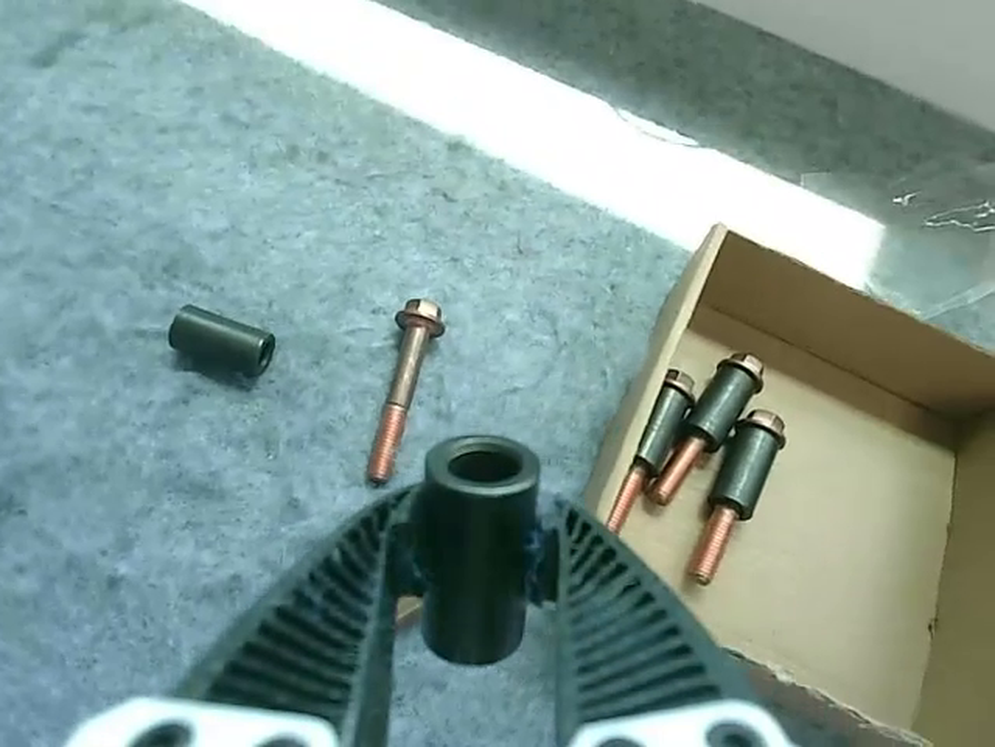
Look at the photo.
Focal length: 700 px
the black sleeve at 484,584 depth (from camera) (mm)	112
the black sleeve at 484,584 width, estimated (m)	0.02
